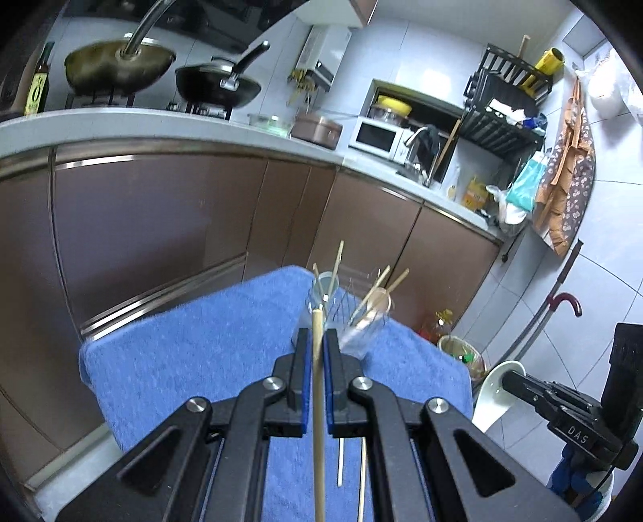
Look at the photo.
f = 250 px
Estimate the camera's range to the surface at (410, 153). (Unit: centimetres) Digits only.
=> 137.6
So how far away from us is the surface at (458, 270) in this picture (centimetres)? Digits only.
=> 105.9
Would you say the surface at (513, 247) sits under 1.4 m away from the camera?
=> Yes
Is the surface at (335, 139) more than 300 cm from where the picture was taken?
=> No
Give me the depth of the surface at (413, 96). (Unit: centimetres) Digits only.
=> 137.4
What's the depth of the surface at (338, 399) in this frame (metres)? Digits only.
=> 0.072
